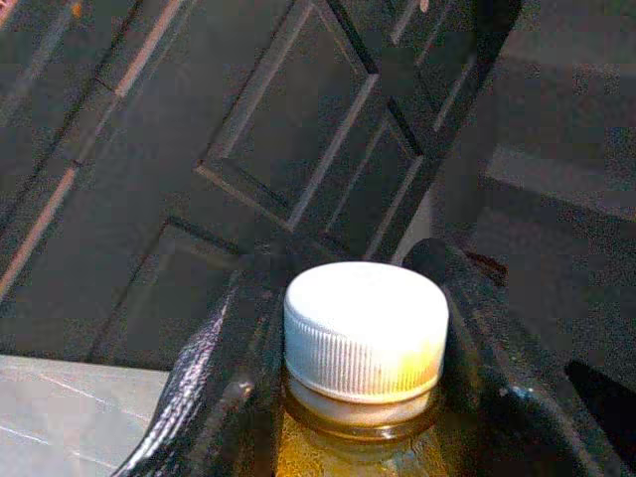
From where the camera stands, is point <345, 55> or the white-capped bottle seen at <365, 343> closer? Answer: The white-capped bottle seen at <365, 343> is the nearer one.
Please determine how far apart the white-capped bottle seen at <365, 343> and point <345, 55> are. Measure in centimetres. Answer: Around 71.7 cm.
which one closer to camera, point <85, 366> or point <389, 315>? Answer: That would be point <389, 315>.
